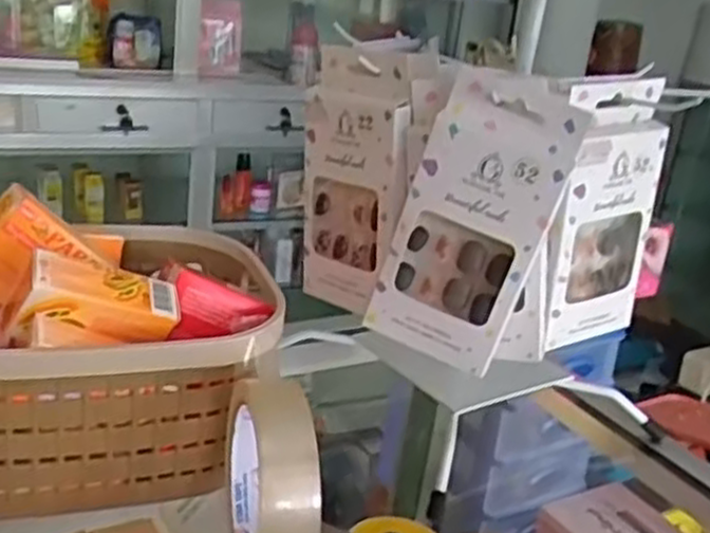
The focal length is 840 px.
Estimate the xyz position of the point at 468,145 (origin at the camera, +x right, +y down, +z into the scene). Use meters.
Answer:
(0.054, -0.057, 0.403)

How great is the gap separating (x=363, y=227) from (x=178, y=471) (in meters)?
0.162

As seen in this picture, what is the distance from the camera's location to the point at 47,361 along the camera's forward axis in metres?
0.377

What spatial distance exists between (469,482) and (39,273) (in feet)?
1.614

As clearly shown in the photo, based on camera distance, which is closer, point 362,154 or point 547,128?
point 547,128

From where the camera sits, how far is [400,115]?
0.426m

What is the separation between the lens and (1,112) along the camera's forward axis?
1631mm

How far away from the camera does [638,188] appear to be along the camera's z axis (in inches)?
17.84

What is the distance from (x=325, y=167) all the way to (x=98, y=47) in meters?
1.595

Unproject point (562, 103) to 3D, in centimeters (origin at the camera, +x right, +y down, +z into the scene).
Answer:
(9.9, -7.8, 40.7)

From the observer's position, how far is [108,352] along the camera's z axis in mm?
388

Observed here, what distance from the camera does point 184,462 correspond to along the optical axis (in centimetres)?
42.9

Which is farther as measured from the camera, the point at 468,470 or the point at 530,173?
the point at 468,470

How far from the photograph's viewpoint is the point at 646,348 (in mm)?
2711

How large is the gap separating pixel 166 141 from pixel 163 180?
529mm

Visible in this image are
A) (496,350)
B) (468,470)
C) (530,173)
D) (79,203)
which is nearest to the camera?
(530,173)

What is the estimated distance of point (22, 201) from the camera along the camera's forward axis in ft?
1.346

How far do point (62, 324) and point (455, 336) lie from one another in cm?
19.3

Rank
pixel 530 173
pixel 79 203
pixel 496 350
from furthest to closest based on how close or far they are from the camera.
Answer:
pixel 79 203 > pixel 496 350 > pixel 530 173

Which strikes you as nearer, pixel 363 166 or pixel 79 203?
pixel 363 166

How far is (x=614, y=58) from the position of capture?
2.702 m

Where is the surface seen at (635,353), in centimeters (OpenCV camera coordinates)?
(87.3, 27.2, 267.4)

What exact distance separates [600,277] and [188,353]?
0.227 metres
